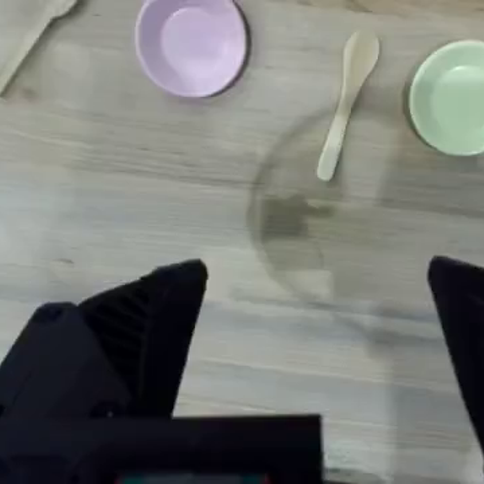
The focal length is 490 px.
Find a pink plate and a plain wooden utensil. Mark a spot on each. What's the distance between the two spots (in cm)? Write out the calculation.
Pink plate: at (192, 45), depth ≈ 35.1 cm
Plain wooden utensil: at (344, 101), depth ≈ 35.8 cm
Gap in the image plane ≈ 11.5 cm
Depth gap = 35.8 − 35.1 = 0.7 cm
Total distance = √(gap in the image plane² + depth gap²) = √(11.5² + 0.7²) = 11.5 cm
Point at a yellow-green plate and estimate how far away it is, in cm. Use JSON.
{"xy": [464, 94], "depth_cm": 35.0}
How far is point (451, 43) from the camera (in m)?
0.349
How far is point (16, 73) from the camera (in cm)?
36.5
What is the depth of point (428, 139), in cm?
35.1
